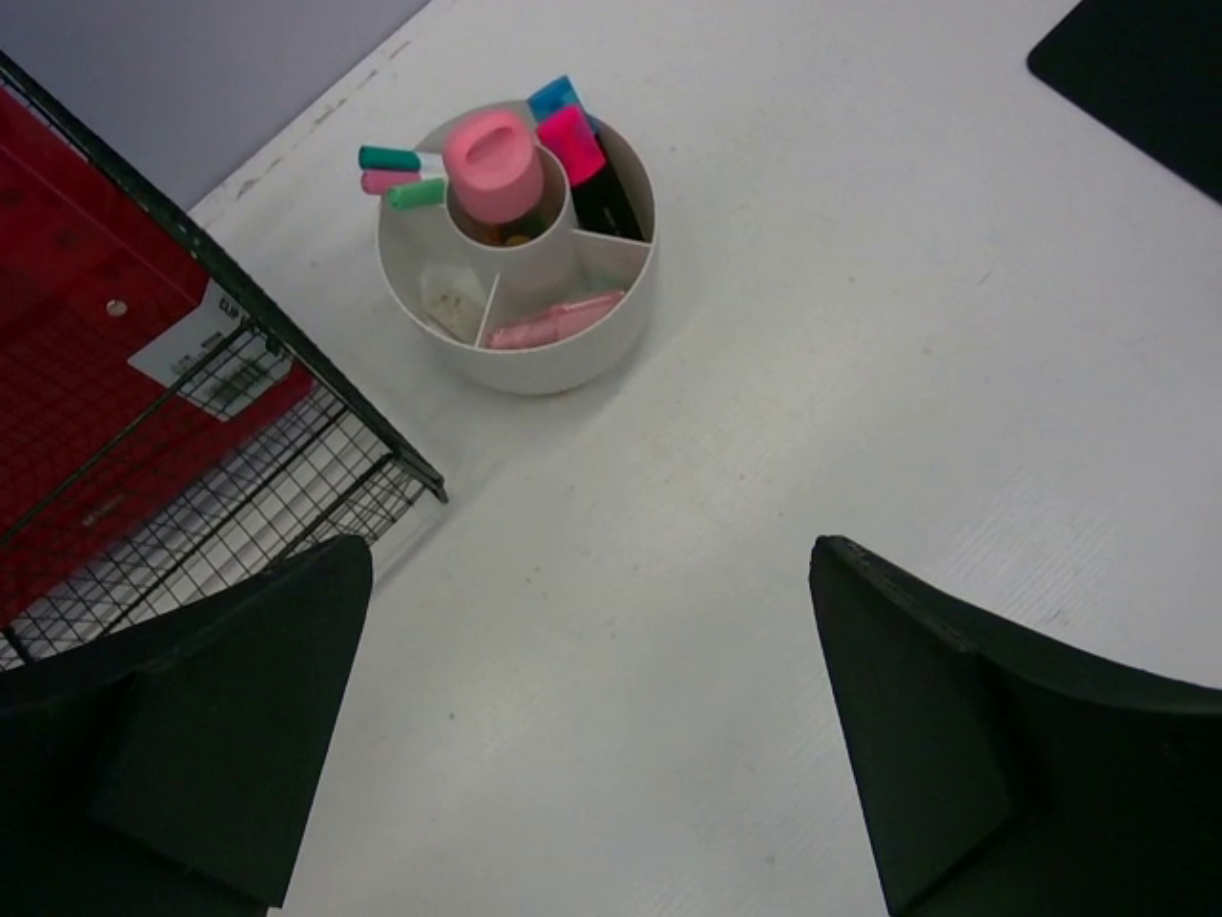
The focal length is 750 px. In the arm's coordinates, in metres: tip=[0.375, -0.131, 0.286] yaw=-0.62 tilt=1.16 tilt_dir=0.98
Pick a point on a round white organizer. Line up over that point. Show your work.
Round white organizer: at (516, 258)
Going straight down, the gripper lands at: (640, 632)
Gap right in the picture ≈ -0.053 m
Gap up in the picture ≈ 0.170 m
Picture right, in the arm's axes = (cos(yaw), sin(yaw)) = (cos(-0.62), sin(-0.62)) = (0.814, -0.581)
Picture up, in the arm's axes = (-sin(yaw), cos(yaw)) = (0.581, 0.814)
Move = gap right × picture right + gap up × picture up = -0.053 × (0.814, -0.581) + 0.170 × (0.581, 0.814) = (0.056, 0.169) m
Goal = tip + move = (0.375, -0.131) + (0.056, 0.169) = (0.431, 0.038) m
Length of the move = √(0.056² + 0.169²) = 0.178 m
Lined up already (within 0.02 m)? 0.178 ≥ 0.02, so no
